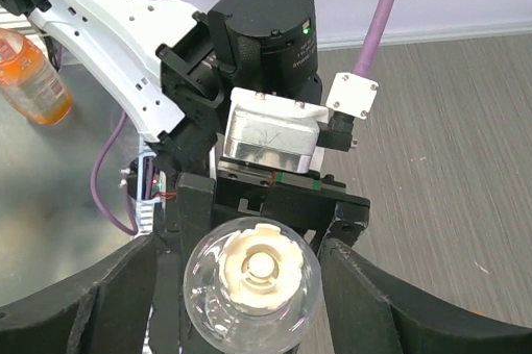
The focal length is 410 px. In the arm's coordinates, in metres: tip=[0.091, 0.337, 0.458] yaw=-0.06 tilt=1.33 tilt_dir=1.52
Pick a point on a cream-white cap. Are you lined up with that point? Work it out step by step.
Cream-white cap: at (260, 262)
Going straight down, the gripper lands at: (237, 249)
Offset right in the picture ≈ 0.008 m
Offset up in the picture ≈ -0.007 m
Picture right, in the arm's axes = (cos(yaw), sin(yaw)) = (cos(-0.06), sin(-0.06)) = (0.998, -0.060)
Picture up, in the arm's axes = (-sin(yaw), cos(yaw)) = (0.060, 0.998)
Move = offset right · picture right + offset up · picture up = 0.008 · (0.998, -0.060) + (-0.007) · (0.060, 0.998) = (0.008, -0.007) m
Goal = tip + move = (0.091, 0.337) + (0.008, -0.007) = (0.099, 0.330) m
Length of the move = √(0.008² + (-0.007)²) = 0.011 m
Lined up (within 0.02 m)? 0.011 < 0.02, so yes
